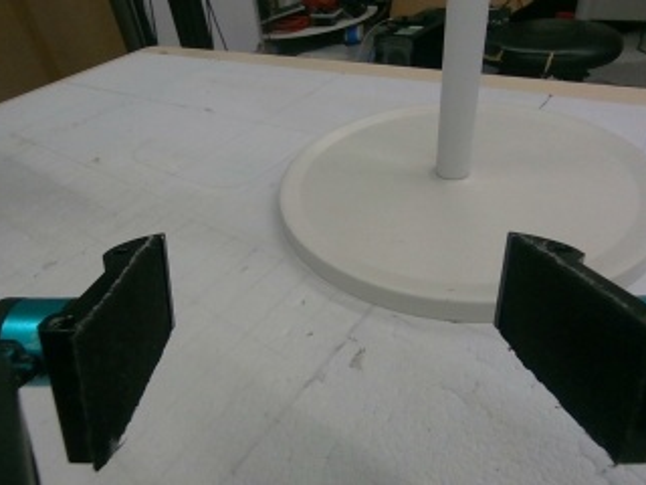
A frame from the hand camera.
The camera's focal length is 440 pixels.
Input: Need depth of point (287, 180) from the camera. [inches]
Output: Roughly 10.9in.
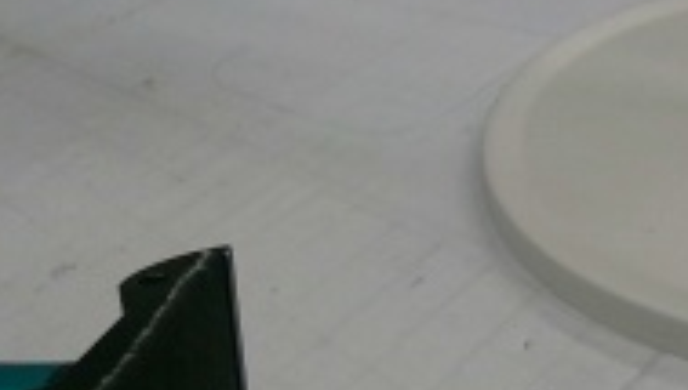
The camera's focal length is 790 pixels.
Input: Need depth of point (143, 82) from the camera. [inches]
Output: Roughly 15.9in.
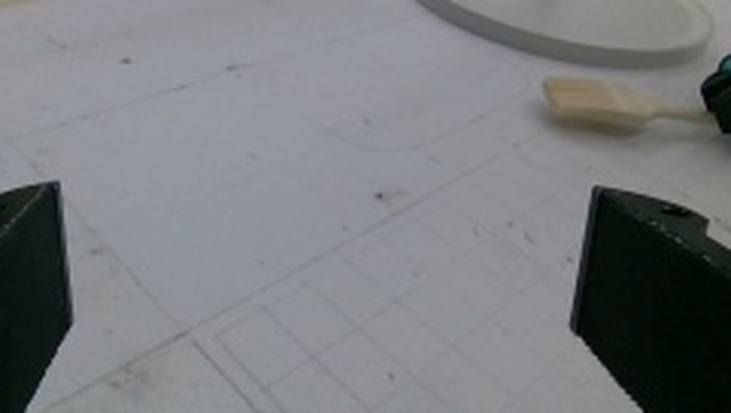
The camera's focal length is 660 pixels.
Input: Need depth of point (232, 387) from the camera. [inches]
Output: Roughly 7.4in.
